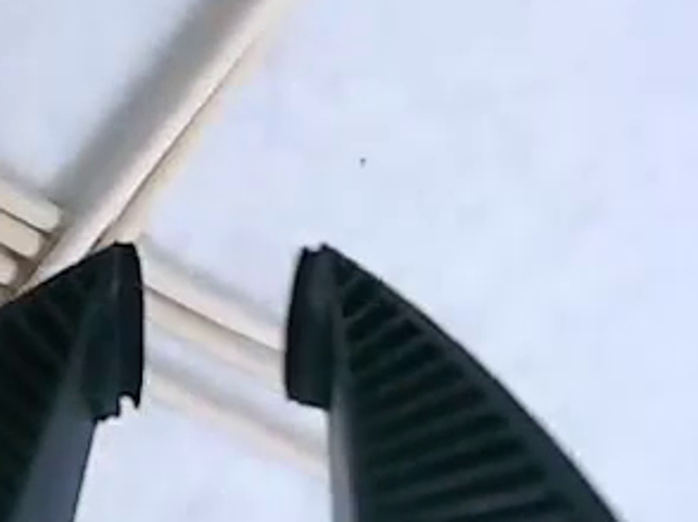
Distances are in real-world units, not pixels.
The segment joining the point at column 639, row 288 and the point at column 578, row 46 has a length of 0.053 m.
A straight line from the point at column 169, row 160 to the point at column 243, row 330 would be 0.038 m long.
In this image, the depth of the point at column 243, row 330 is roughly 0.218 m.
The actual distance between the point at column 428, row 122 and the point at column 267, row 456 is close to 0.077 m.
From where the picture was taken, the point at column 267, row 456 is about 0.229 m away.
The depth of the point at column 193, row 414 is 0.221 m.
